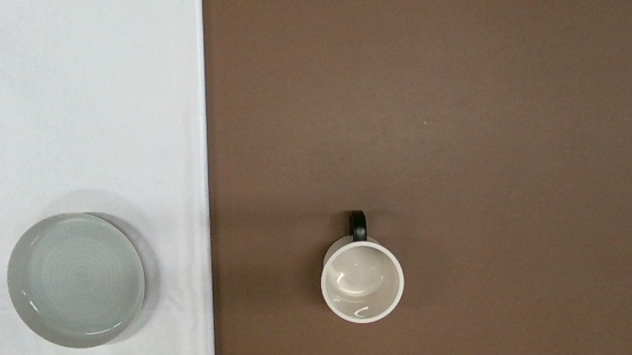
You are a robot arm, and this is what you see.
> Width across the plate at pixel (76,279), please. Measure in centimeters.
That'd be about 18.4 centimeters.
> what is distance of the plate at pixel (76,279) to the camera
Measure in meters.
0.592 meters from the camera.
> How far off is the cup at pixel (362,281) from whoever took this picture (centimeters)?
I'd say 57.0 centimeters.
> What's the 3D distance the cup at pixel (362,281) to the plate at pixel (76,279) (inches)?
I get 15.1 inches.
